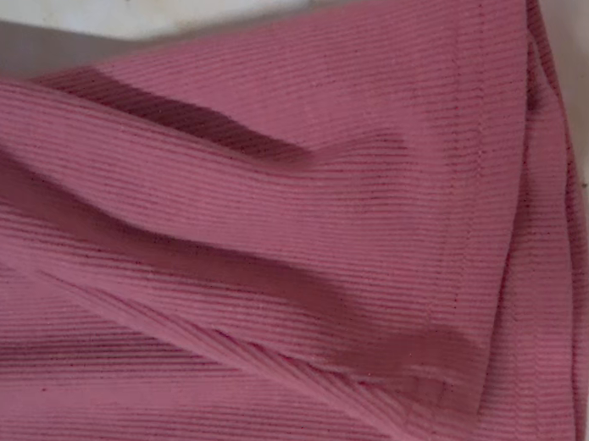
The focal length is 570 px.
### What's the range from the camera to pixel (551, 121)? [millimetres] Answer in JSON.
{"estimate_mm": 132}

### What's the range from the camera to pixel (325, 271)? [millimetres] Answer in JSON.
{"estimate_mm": 150}

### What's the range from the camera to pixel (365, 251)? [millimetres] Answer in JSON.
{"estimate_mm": 145}

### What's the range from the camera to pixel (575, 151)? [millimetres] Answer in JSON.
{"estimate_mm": 142}

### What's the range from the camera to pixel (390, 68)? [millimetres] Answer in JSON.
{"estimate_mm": 134}

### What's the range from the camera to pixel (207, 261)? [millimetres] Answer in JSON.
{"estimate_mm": 154}

